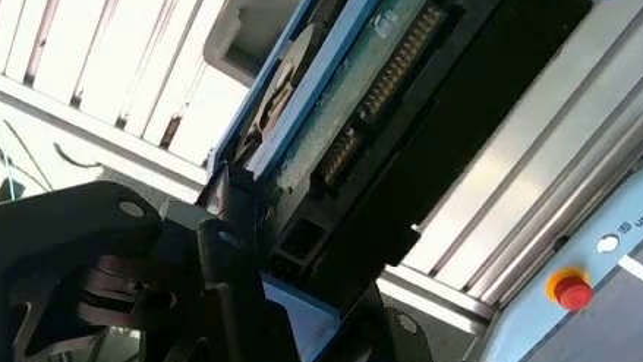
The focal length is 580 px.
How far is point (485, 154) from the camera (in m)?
0.49
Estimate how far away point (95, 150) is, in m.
0.50
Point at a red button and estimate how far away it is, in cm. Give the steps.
Position in the image: (571, 292)
Edge pixels: (560, 280), (586, 306)
Span in the image = sqrt((586 - 560)^2 + (306 - 280)^2) = 37 px
Real span: about 3.1 cm
Depth = focal length * real span / span in the image = 580 * 3.1 / 37 = 48.6 cm
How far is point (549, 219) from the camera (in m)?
0.53
